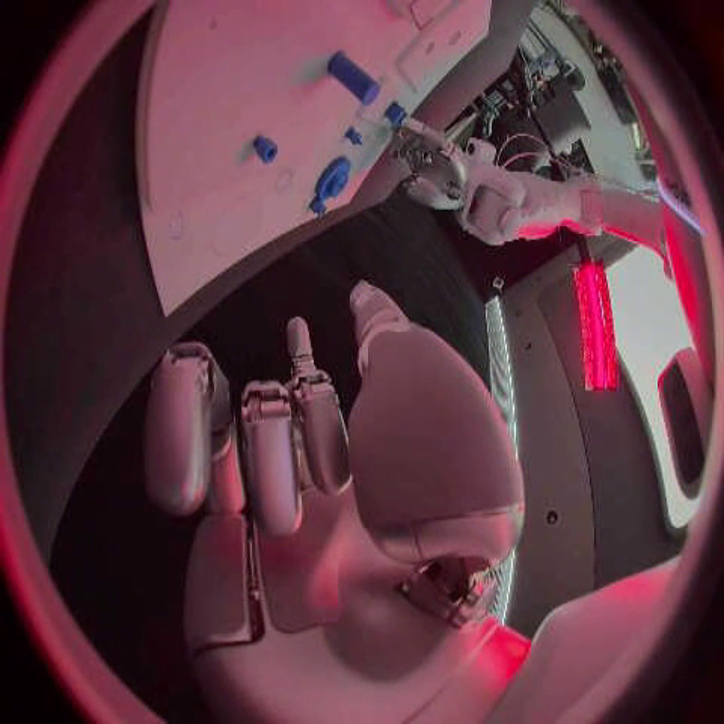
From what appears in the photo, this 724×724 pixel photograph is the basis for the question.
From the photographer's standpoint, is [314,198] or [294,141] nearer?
[294,141]

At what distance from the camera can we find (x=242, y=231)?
180 millimetres

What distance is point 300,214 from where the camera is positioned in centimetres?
26.6

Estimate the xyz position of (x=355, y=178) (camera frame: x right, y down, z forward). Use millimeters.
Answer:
(-3, -273, 320)

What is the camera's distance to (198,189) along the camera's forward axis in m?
0.097

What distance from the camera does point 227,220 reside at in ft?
0.487

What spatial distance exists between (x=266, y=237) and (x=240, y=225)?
65 millimetres

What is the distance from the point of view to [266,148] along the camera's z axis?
9.8 cm

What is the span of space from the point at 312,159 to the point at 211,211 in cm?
12.5

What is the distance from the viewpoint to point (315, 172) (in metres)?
0.210

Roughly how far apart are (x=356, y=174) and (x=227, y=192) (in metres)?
0.266

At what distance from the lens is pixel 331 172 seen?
0.224m

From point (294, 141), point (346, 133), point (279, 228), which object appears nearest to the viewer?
point (294, 141)

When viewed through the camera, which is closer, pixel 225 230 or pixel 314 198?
pixel 225 230

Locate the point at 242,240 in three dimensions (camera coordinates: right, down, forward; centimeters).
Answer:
(-12.9, -10.9, 19.2)

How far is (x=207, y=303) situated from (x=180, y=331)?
0.161 feet

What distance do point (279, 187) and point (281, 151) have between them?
0.142 ft

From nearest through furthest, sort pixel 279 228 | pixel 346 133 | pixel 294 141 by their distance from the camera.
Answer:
pixel 294 141 < pixel 346 133 < pixel 279 228

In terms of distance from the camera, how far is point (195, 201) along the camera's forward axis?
102mm

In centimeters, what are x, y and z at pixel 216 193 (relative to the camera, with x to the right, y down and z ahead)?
(-10.9, -10.4, 11.5)

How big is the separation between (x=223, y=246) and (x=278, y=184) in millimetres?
77

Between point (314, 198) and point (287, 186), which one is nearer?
point (287, 186)

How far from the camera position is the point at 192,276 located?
15.4 cm
